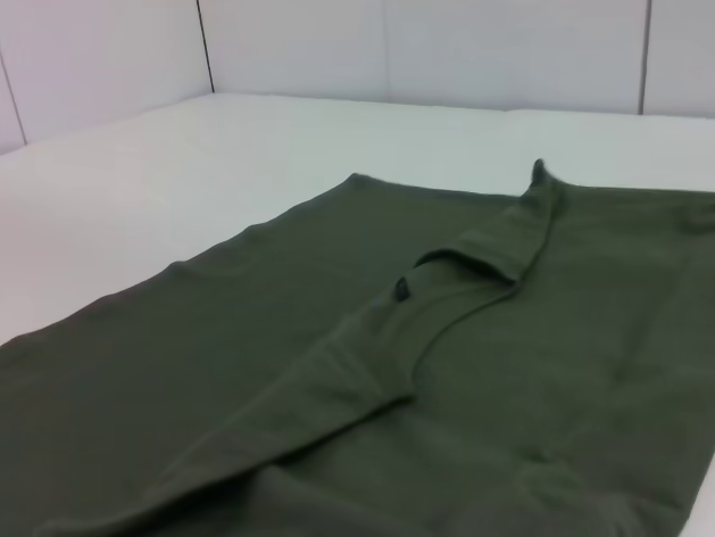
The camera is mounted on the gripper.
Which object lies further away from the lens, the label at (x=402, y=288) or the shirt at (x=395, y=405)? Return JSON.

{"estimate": "label"}

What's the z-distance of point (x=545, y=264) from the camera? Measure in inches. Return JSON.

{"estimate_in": 19.5}

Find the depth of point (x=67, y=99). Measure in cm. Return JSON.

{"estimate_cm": 106.6}

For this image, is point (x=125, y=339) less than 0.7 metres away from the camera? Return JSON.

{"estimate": true}

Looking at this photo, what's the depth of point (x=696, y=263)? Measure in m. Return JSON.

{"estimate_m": 0.471}

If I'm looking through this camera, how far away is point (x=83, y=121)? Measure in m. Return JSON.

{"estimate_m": 1.097}

